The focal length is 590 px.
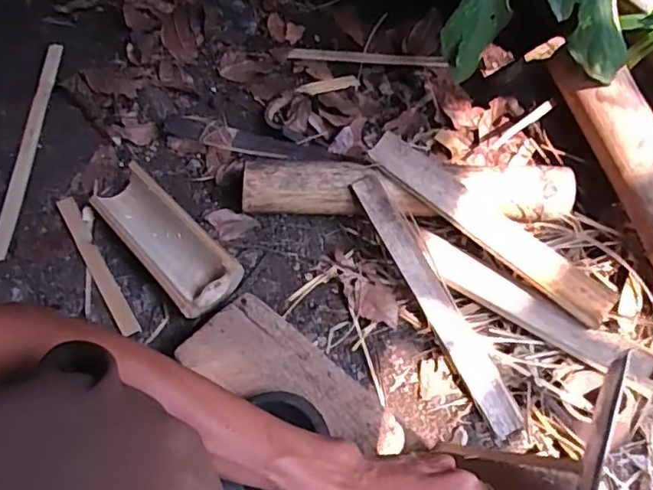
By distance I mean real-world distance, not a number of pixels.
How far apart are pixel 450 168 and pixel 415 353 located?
255mm

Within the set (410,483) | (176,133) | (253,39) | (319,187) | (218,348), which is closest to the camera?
(410,483)

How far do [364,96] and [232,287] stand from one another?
0.41m

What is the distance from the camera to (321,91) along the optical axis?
3.087 feet

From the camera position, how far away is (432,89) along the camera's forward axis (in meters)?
0.97

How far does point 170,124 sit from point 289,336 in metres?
0.40

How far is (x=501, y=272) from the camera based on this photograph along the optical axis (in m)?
0.79

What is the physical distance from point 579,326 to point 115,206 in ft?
2.04

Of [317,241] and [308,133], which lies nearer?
[317,241]

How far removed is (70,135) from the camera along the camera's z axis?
0.88 metres

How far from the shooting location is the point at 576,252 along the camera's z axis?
0.81m

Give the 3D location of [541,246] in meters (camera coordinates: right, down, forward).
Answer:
(0.266, 0.002, 0.741)

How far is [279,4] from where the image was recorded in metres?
1.04

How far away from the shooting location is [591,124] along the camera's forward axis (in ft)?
2.57

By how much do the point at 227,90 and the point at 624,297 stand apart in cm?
65.6

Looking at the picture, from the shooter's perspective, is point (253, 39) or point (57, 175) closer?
point (57, 175)

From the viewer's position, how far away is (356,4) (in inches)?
40.09

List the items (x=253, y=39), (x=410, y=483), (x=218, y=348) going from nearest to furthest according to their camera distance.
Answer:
(x=410, y=483), (x=218, y=348), (x=253, y=39)

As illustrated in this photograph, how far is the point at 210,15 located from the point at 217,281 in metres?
0.55

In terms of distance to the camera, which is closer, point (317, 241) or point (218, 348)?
point (218, 348)

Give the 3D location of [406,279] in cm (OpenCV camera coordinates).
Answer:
(10.0, 4.3, 73.5)

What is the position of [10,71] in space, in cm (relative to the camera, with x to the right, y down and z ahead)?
(-51.8, -28.4, 93.6)

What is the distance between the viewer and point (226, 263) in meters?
0.72
